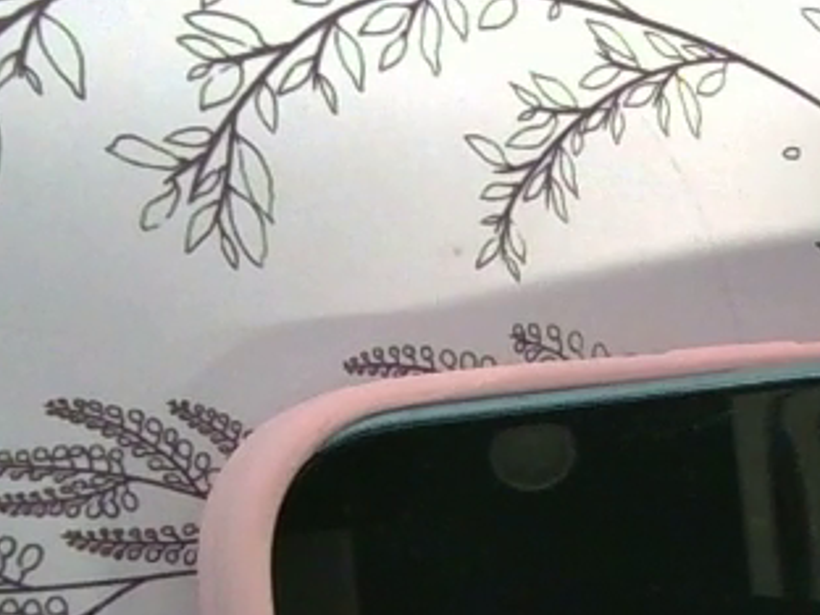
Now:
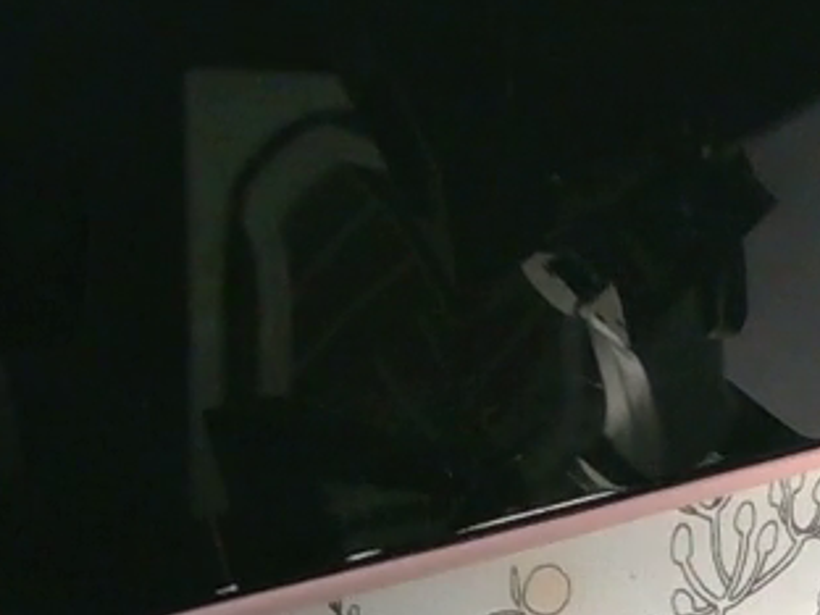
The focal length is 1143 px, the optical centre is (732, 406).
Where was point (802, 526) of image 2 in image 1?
out of view
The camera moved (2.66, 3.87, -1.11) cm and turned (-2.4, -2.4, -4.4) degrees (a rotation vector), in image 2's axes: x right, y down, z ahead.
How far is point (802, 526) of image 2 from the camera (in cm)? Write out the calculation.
Same point in image 1: out of view, so can't triangulate
Depth ≈ 17.3 cm
